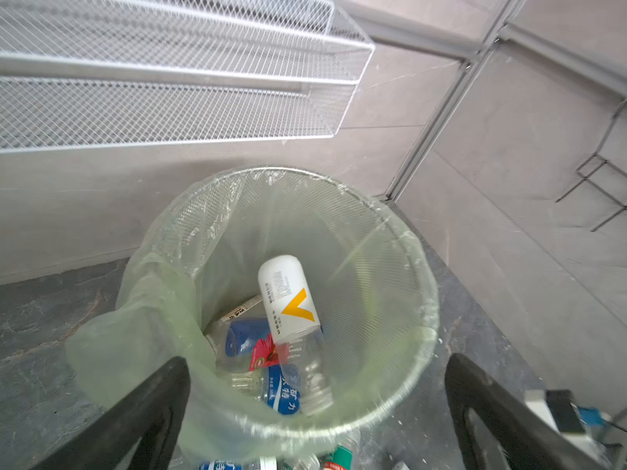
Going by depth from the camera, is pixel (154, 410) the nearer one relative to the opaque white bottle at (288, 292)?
Yes.
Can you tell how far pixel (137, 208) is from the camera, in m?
0.470 meters.
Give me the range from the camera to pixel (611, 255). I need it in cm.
49.9 centimeters.
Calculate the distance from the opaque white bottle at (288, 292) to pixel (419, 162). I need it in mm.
625 millimeters.
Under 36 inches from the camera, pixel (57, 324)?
Yes.
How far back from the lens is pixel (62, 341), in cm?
40.0 centimeters.
